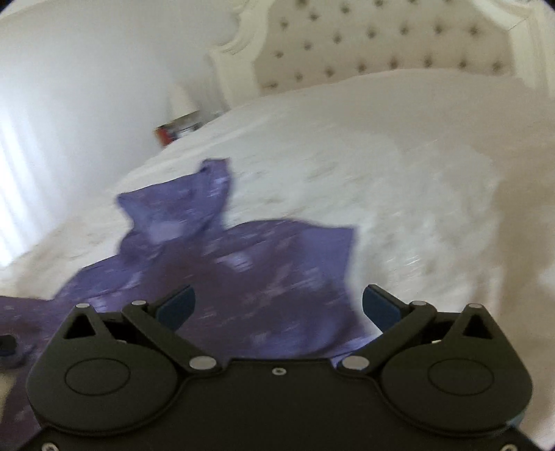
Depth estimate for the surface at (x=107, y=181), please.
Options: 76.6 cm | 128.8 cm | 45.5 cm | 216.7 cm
128.8 cm
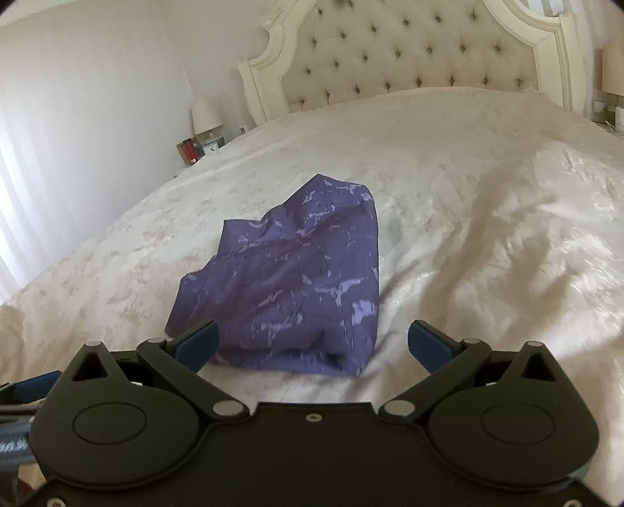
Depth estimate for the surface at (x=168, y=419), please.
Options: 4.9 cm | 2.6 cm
4.9 cm
